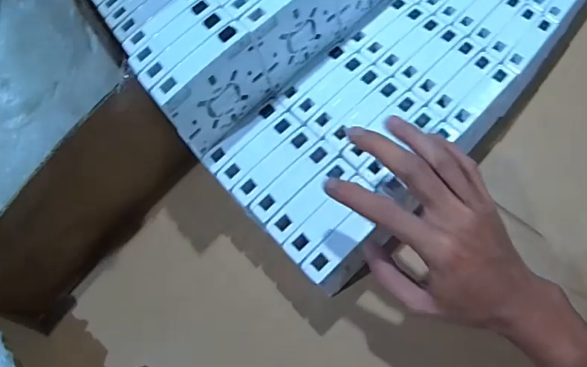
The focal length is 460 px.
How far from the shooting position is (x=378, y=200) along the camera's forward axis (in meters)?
0.283

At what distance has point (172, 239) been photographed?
45.7cm

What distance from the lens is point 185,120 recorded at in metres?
0.342

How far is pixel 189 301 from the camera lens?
0.432m

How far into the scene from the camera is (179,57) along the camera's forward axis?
12.71 inches

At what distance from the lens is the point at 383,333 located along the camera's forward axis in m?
0.393

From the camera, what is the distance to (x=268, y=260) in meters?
0.435

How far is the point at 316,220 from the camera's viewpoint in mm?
355

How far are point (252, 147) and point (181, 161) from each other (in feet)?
0.405

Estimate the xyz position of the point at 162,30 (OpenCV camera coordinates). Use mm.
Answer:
(-108, -113, 334)

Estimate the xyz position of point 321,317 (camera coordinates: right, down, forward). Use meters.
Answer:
(0.021, 0.122, 0.407)

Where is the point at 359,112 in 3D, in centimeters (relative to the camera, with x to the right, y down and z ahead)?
(5.6, -6.0, 38.3)

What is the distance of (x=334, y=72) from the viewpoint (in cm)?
40.2
